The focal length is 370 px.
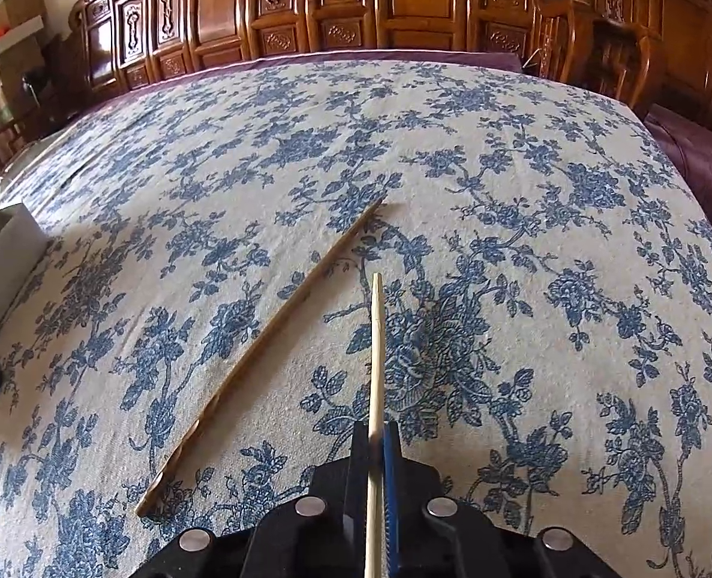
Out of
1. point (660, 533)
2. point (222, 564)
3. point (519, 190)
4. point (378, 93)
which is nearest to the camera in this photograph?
point (222, 564)

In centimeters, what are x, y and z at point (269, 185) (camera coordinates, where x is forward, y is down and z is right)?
(25.0, -7.4, -6.1)

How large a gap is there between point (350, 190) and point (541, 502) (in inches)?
8.00

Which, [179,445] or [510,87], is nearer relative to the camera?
[179,445]

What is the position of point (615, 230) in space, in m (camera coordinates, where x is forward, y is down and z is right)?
(0.195, -0.044, 0.165)

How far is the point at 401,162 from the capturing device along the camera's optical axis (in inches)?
9.94

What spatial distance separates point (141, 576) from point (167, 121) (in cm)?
50.5

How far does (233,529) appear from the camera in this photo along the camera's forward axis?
0.361ft

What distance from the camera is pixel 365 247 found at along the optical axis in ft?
0.64

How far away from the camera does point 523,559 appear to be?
0.06 metres

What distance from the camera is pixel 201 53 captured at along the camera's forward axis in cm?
109.1

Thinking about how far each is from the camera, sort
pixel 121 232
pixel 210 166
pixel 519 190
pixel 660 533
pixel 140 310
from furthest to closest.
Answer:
1. pixel 210 166
2. pixel 121 232
3. pixel 519 190
4. pixel 140 310
5. pixel 660 533

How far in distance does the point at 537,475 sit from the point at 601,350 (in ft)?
0.23

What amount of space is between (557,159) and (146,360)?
1.026 ft

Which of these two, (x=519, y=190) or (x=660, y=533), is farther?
(x=519, y=190)

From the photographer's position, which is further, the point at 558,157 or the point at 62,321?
the point at 558,157

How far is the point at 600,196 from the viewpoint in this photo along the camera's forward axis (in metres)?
0.22

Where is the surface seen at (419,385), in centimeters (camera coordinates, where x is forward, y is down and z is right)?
(14.2, 3.8, 2.5)

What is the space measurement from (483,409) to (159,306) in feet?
0.57

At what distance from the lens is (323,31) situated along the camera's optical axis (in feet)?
3.17

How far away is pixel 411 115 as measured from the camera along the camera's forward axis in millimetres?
311

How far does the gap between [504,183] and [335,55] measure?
92.2 centimetres

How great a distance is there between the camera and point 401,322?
16.3cm
